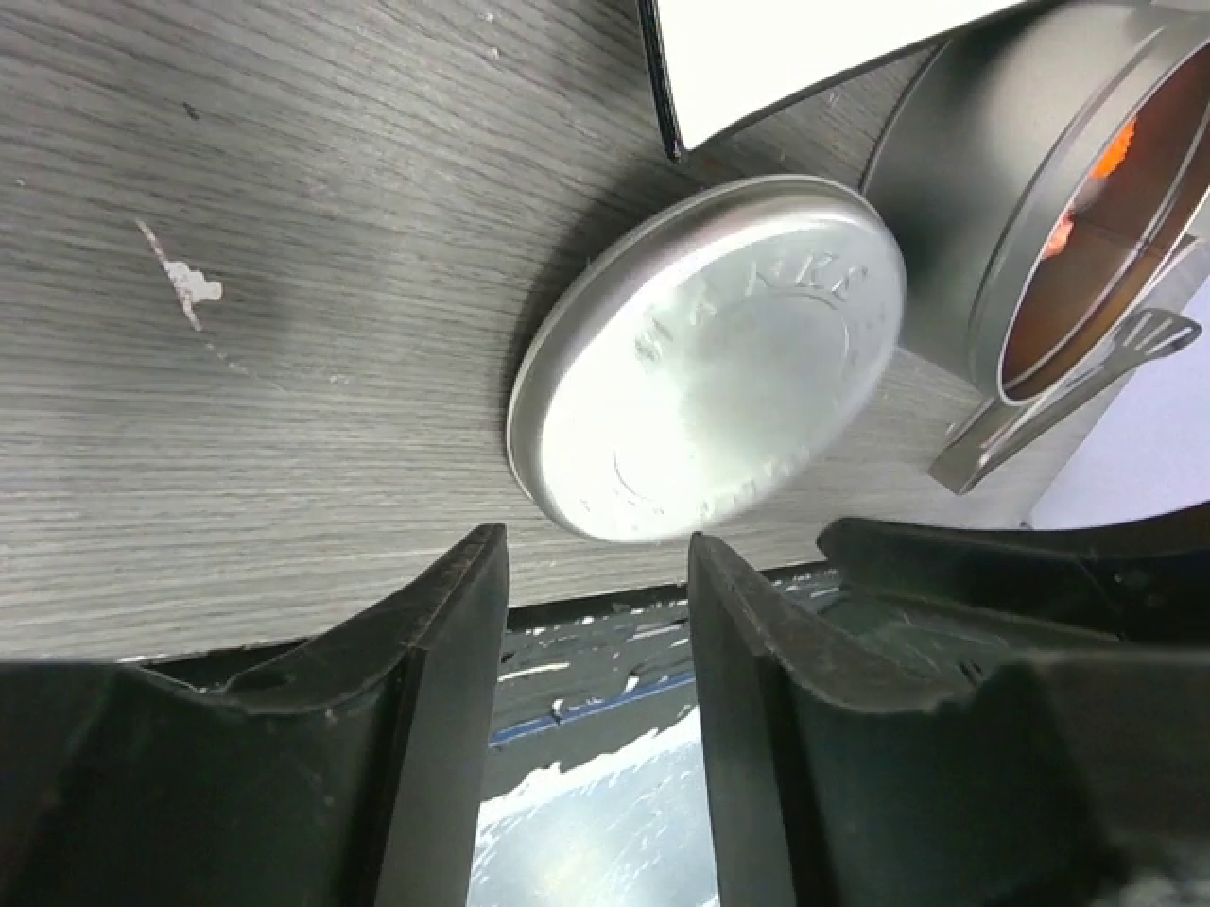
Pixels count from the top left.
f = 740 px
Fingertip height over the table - 6.8 cm
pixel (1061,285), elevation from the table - 3.9 cm
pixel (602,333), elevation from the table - 2.2 cm
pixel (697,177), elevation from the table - 0.0 cm
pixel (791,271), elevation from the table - 3.4 cm
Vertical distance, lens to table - 14.9 cm
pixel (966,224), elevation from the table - 4.4 cm
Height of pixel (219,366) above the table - 0.0 cm
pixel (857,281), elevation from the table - 3.8 cm
